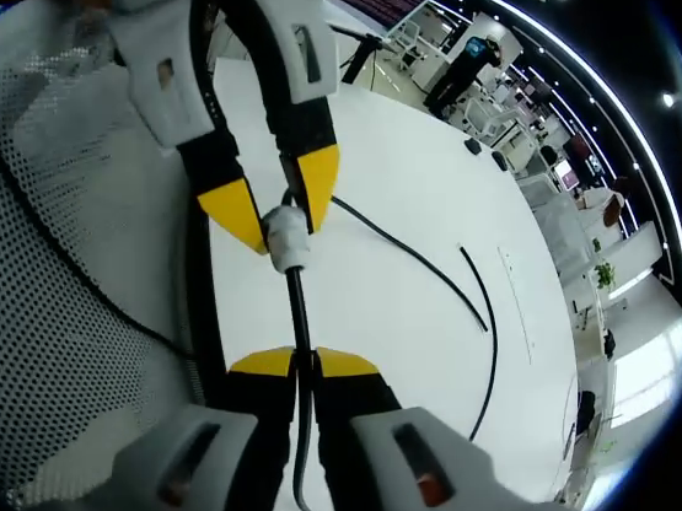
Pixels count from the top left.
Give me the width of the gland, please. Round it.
0.02 m
